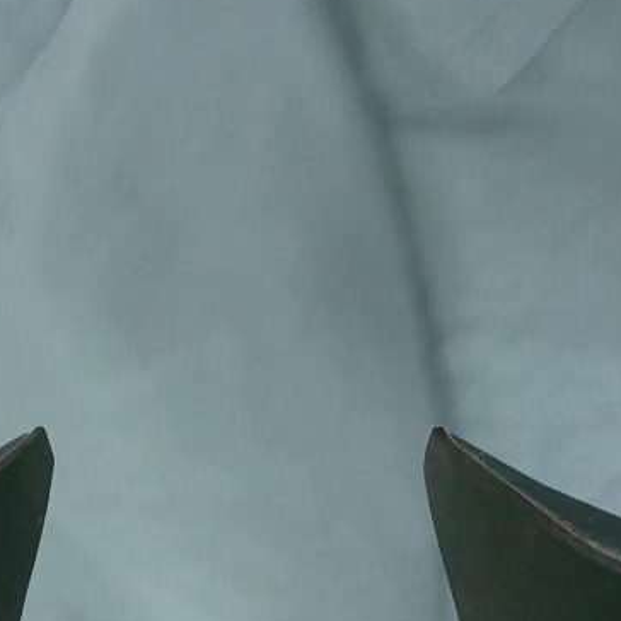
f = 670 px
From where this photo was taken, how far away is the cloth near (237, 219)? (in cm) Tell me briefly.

I'd say 32.6 cm.

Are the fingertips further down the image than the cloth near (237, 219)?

Yes.

